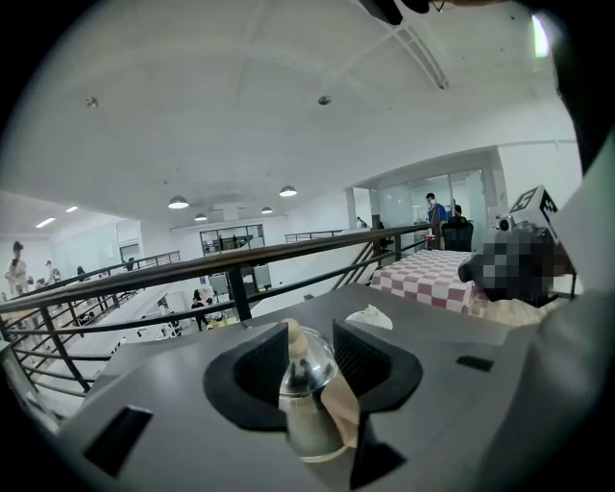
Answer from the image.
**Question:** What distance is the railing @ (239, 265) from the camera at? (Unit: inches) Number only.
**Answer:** 24.0

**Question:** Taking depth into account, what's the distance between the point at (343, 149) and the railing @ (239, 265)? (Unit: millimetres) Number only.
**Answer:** 4020

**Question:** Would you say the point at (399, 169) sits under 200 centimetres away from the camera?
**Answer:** no

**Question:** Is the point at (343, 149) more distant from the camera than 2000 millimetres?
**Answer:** yes

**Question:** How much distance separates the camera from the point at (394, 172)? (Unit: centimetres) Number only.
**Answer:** 288.8

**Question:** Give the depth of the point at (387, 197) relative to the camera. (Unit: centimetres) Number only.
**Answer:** 449.0

